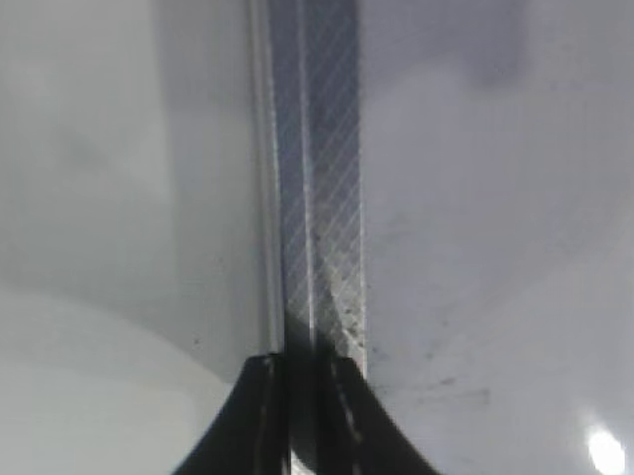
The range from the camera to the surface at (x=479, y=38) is thirteen centimetres.
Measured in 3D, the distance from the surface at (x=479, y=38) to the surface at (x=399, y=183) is three centimetres.
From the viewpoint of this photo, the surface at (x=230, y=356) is thirteen centimetres away.
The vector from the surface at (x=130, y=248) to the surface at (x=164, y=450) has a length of four centimetres.
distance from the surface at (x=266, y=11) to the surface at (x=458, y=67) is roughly four centimetres
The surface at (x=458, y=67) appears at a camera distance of thirteen centimetres.
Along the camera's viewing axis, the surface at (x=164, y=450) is thirteen centimetres out.
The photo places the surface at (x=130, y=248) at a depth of twelve centimetres.
